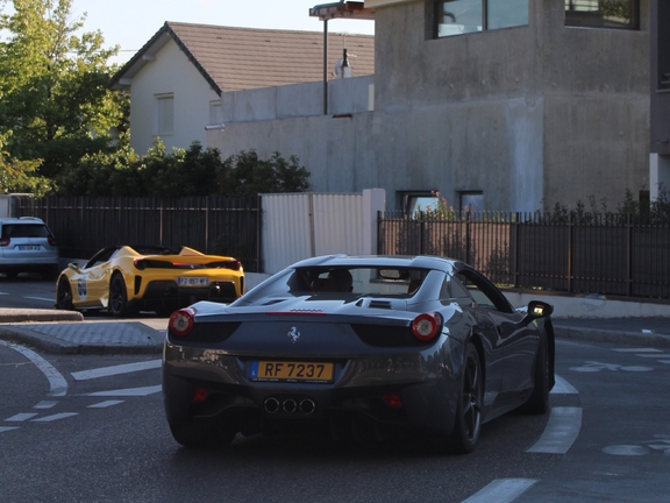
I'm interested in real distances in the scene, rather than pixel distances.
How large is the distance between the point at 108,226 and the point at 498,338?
26543 mm

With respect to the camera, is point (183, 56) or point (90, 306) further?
point (183, 56)

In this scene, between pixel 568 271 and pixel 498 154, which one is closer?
pixel 568 271

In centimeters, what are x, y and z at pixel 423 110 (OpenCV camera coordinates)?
(215, -342, 2879)

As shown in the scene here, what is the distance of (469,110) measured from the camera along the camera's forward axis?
2750 cm

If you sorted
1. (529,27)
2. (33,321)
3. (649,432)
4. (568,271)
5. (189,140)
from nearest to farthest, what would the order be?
1. (649,432)
2. (33,321)
3. (568,271)
4. (529,27)
5. (189,140)

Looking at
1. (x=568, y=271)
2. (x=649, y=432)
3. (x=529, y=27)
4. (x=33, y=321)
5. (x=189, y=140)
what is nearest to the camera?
(x=649, y=432)

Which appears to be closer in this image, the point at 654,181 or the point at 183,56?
the point at 654,181

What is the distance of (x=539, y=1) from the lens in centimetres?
2544

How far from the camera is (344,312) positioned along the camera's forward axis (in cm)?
711

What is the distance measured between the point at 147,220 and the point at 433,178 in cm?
816

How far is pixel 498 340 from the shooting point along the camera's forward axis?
8192mm

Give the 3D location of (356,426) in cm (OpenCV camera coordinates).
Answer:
(13, 105, 711)

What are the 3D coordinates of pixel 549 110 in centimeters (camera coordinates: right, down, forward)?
(464, -305, 2567)

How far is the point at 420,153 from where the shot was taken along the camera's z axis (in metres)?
29.0

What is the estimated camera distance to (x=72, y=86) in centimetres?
5243

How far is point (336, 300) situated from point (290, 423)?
88cm

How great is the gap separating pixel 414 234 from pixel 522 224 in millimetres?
2820

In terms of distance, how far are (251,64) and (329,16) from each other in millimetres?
11889

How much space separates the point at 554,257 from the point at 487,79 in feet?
21.5

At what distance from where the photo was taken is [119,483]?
22.1ft

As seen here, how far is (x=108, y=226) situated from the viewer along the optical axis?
33.6 metres

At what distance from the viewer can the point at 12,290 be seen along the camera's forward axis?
2862 centimetres
